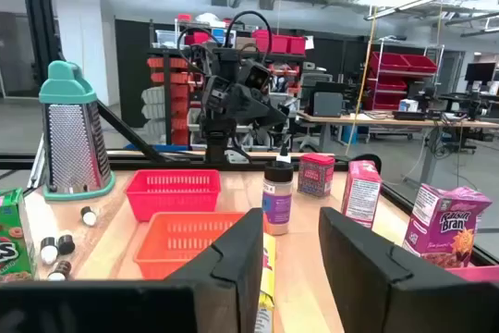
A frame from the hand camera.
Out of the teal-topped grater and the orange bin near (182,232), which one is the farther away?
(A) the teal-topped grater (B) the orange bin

A

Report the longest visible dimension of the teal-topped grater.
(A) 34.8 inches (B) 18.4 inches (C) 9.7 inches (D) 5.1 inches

C

